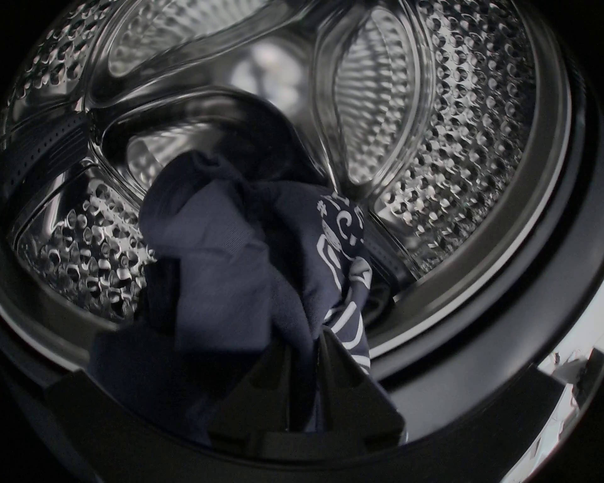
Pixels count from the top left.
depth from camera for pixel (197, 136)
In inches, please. 6.2 in.
